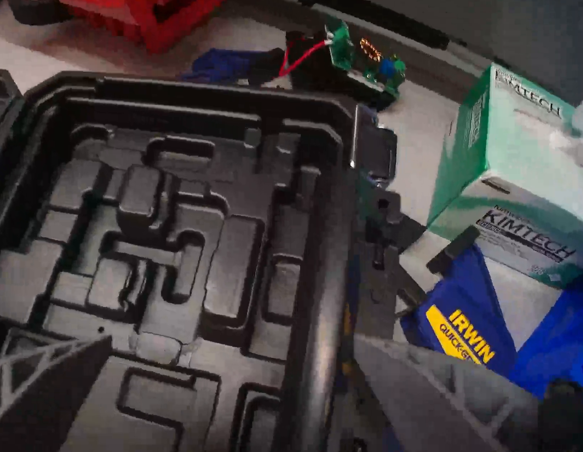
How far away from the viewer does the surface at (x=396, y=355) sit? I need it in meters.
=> about 0.090 meters
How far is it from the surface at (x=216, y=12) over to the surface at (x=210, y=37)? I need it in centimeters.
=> about 4.8 centimeters
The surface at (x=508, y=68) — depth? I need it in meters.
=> about 0.274 meters
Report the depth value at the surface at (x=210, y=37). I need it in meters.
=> about 0.349 meters
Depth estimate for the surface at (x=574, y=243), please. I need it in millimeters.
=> about 224 millimeters
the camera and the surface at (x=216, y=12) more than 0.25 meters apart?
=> yep
